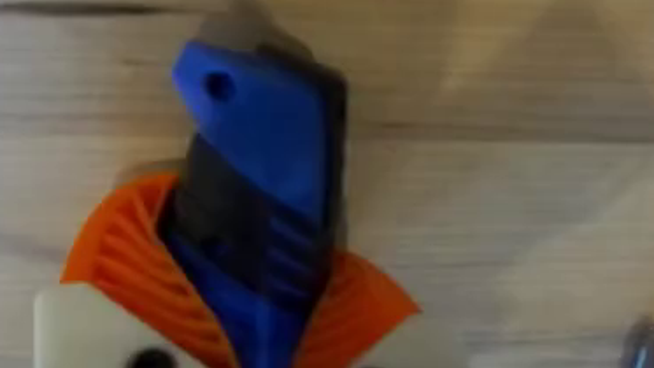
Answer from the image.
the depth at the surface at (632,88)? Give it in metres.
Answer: 0.212
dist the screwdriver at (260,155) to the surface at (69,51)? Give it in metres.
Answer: 0.058
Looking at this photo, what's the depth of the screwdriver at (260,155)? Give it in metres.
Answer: 0.174
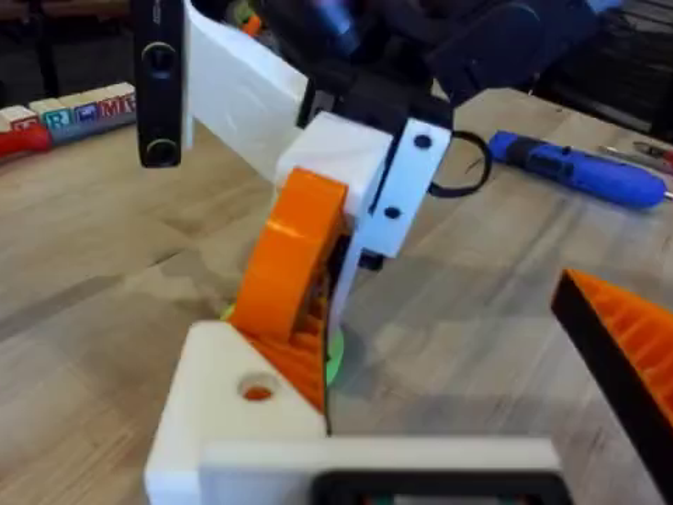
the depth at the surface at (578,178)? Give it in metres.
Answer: 0.619
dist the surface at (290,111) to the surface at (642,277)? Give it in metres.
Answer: 0.426
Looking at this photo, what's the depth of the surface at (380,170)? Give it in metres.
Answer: 0.201
